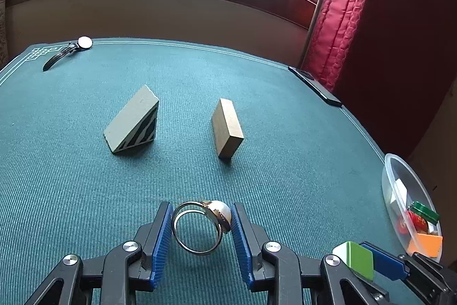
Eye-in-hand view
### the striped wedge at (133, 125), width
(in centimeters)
approximately 4.1 cm

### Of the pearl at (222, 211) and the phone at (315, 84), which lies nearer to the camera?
the pearl

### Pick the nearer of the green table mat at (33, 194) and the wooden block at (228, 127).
the green table mat

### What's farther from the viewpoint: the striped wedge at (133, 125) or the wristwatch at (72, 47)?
the wristwatch

